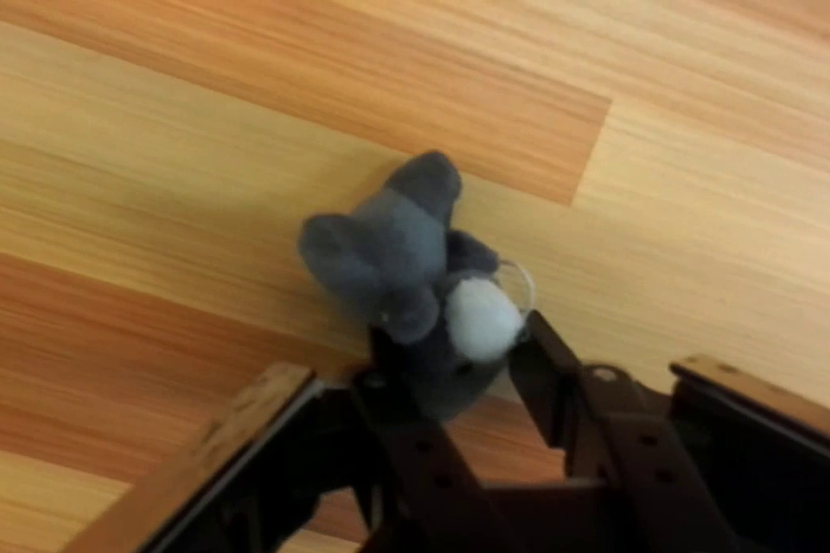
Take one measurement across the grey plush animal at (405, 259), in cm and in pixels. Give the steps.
Real span ≈ 3.2 cm
Edges: (370, 198), (438, 316)
Span in pixels = sqrt((438 - 370)^2 + (316 - 198)^2) = 136 px
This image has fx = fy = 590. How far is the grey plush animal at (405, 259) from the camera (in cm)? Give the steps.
Depth = focal length * real span / span in pixels = 590 * 3.2 / 136 = 13.9 cm
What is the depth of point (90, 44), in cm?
15.1
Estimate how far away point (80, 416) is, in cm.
17.4
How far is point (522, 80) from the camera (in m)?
0.15
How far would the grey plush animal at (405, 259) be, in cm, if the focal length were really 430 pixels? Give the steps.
Depth = focal length * real span / span in pixels = 430 * 3.2 / 136 = 10.1 cm
